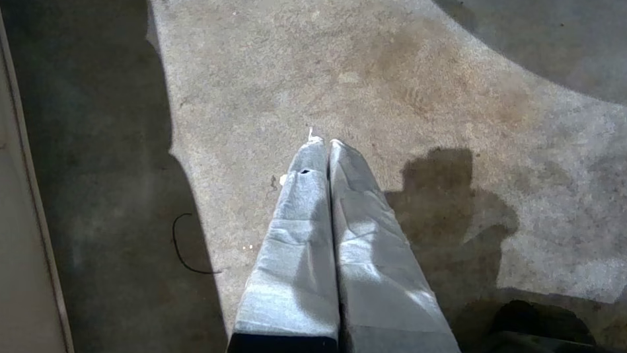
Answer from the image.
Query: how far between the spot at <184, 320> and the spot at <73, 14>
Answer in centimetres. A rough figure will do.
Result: 44 centimeters.
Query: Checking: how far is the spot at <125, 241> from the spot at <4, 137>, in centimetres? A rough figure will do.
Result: 23 centimeters.
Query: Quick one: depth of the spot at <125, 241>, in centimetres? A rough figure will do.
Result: 56 centimeters.
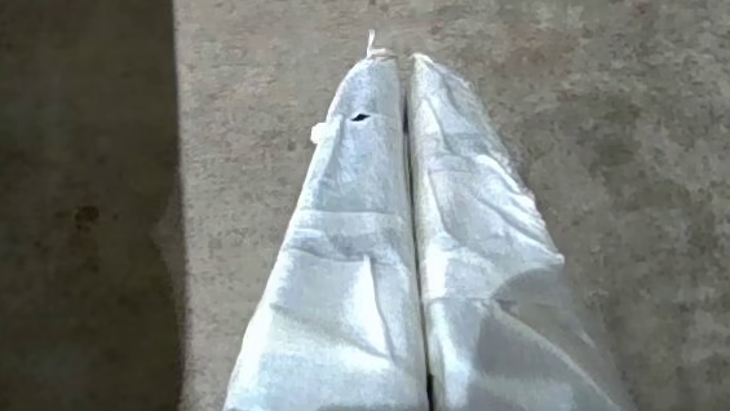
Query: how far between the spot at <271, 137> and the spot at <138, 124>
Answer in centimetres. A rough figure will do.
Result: 10 centimeters.
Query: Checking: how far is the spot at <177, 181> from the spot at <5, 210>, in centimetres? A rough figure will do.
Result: 13 centimeters.
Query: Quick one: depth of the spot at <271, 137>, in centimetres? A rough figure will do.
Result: 64 centimeters.
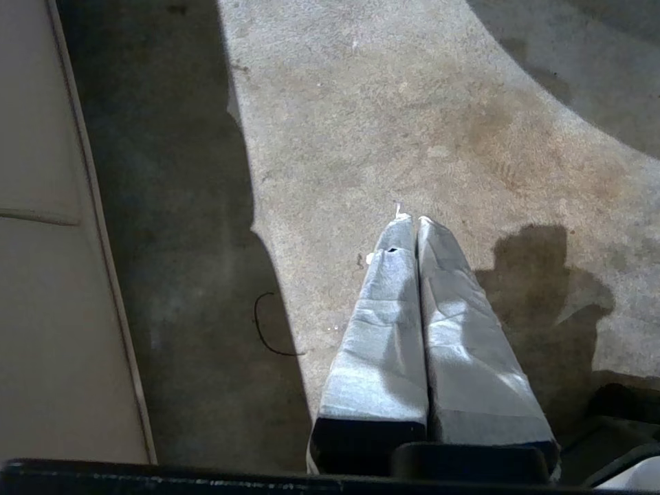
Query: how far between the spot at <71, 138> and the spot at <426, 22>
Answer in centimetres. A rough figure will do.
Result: 44 centimeters.
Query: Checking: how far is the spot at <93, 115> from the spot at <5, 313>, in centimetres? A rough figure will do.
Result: 38 centimeters.
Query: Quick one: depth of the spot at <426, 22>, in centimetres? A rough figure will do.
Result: 58 centimeters.
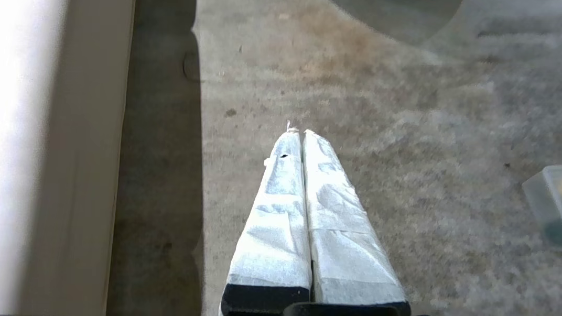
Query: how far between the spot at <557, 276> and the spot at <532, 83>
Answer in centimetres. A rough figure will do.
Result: 54 centimeters.
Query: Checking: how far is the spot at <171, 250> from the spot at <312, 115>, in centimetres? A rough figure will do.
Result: 45 centimeters.
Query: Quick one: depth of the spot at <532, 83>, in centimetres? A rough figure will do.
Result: 98 centimeters.
